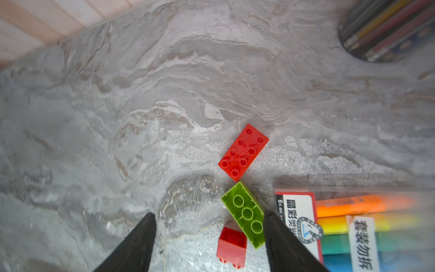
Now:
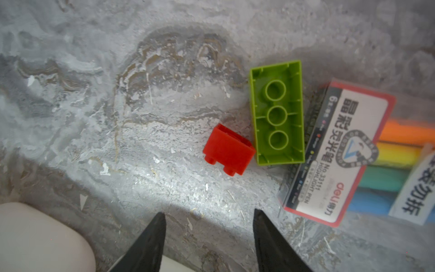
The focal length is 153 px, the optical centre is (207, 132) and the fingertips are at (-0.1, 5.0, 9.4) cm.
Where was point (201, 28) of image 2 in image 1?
[198, 172]
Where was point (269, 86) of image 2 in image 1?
[234, 199]
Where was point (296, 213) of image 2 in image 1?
out of view
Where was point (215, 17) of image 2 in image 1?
[204, 165]
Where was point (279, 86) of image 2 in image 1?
[239, 198]
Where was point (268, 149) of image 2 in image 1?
[252, 234]
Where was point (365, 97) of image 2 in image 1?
[297, 196]
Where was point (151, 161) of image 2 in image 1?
[188, 264]
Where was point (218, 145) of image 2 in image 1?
[225, 250]
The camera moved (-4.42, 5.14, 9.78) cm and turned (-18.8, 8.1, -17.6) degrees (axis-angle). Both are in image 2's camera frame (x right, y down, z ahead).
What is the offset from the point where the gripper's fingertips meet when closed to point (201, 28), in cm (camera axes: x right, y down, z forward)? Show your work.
In image 1: (198, 172)
Lens distortion: small, but non-square pixels can throw off triangulation
Estimated depth ≈ 12.6 cm
Right of the camera ≈ -0.4 cm
Down from the camera ≈ -8.1 cm
Offset = (right, down, depth) - fingertips = (-0.4, -8.1, 12.6) - (-0.1, 5.0, 9.4) = (-0.3, -13.1, 3.2) cm
Would closing now pinch that exact spot? no
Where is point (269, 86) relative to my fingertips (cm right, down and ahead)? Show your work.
In image 1: (234, 199)
Lens distortion: small, but non-square pixels can throw off triangulation
Estimated depth ≈ 10.9 cm
Right of the camera ≈ 4.4 cm
Down from the camera ≈ -3.1 cm
Offset = (right, down, depth) - fingertips = (4.4, -3.1, 10.9) - (-0.1, 5.0, 9.4) = (4.5, -8.1, 1.5) cm
Would closing now pinch that exact spot? no
